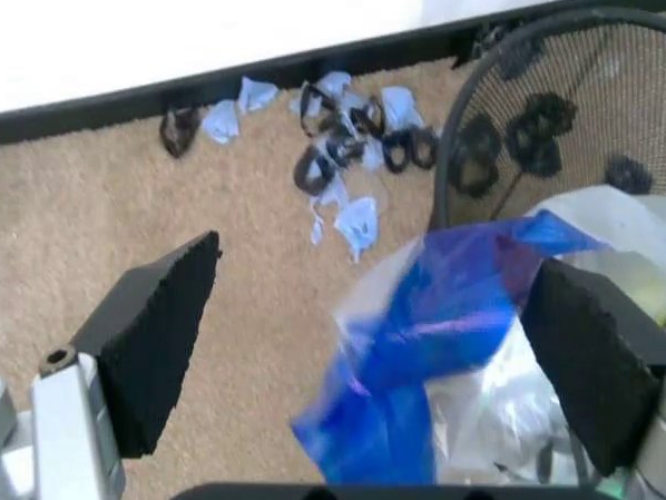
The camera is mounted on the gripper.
### does the camera sit more than 0.3 m from point (203, 87)
a) No
b) Yes
b

### does the camera sit more than 0.22 m from point (25, 183)
a) Yes
b) No
a

### does the camera sit more than 0.38 m from point (229, 91)
a) No
b) Yes
b

### does the camera sit more than 0.3 m from point (562, 165)
a) No
b) Yes
b

### does the camera sit more than 0.2 m from point (160, 134)
a) No
b) Yes
b

### does the camera sit more than 0.2 m from point (521, 156)
a) No
b) Yes
b

